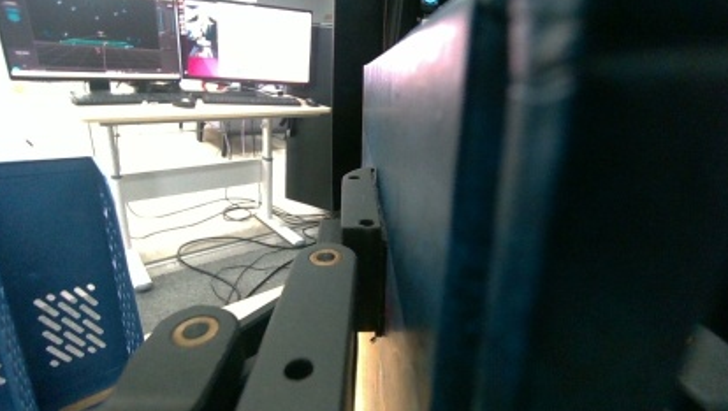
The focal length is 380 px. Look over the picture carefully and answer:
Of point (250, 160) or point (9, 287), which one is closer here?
point (9, 287)

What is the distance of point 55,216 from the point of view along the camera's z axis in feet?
1.146

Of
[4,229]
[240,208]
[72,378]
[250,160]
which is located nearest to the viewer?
[4,229]

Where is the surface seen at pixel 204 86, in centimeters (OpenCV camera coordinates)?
(-76.3, -57.0, 183.2)

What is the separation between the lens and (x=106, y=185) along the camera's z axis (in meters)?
0.335

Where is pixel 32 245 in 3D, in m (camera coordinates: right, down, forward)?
(-0.301, 0.036, 0.347)

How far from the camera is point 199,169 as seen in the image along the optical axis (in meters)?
1.961

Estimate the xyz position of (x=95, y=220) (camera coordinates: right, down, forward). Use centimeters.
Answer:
(-25.8, 1.4, 36.7)

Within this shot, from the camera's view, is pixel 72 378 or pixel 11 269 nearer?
pixel 11 269

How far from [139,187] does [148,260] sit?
0.350m

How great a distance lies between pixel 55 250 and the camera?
1.173ft

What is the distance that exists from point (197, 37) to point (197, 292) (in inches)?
44.85

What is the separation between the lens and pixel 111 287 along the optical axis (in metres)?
0.395

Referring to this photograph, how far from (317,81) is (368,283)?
78.53 inches

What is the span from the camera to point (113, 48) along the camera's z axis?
153.3cm

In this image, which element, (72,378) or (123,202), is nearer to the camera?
(72,378)

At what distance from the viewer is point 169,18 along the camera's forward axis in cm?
165.4

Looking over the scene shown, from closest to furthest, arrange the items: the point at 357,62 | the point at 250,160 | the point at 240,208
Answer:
the point at 357,62, the point at 250,160, the point at 240,208

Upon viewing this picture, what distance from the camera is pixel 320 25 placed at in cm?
190.3

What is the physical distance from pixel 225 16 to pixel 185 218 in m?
1.160

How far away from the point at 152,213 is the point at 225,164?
63.0cm

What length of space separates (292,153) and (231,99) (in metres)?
0.580

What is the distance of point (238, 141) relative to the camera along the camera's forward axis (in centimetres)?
291.3
